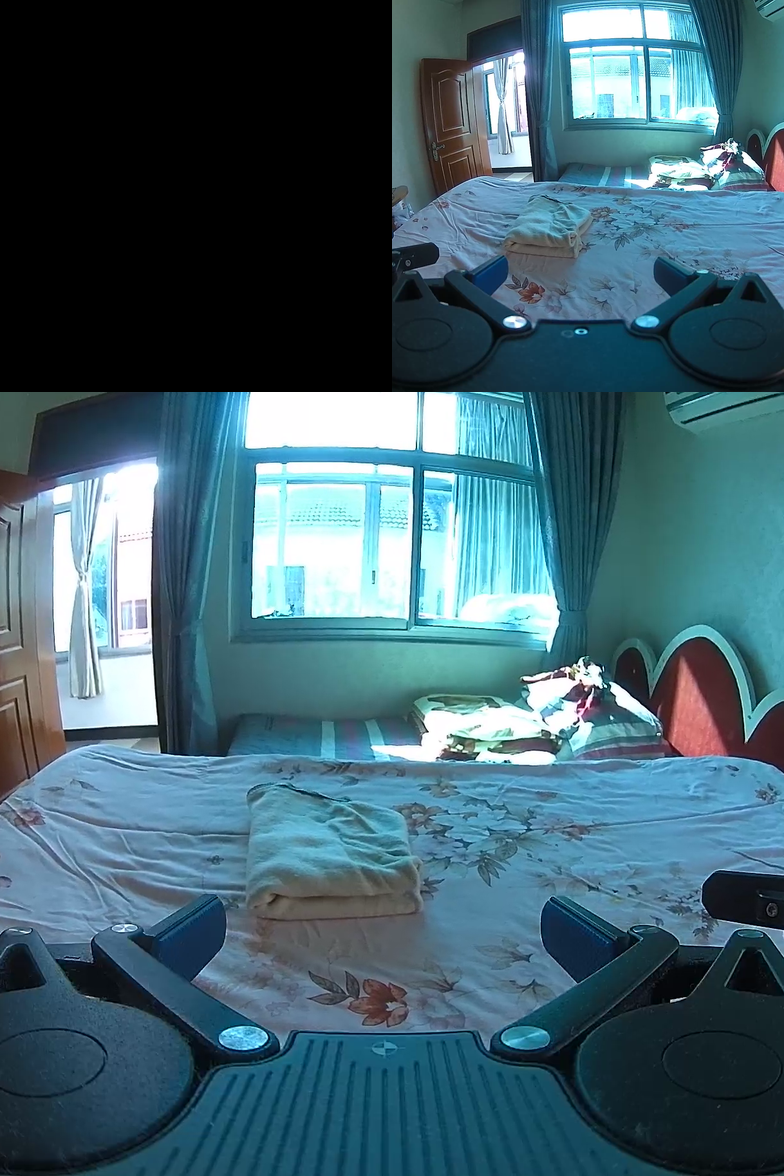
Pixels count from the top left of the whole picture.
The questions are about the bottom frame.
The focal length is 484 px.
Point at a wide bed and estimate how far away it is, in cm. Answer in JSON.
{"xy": [578, 854], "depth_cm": 67.6}
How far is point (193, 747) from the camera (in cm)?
217.7
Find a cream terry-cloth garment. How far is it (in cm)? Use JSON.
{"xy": [330, 854], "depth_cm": 56.3}
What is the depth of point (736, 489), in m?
1.326
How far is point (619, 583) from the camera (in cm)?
226.0
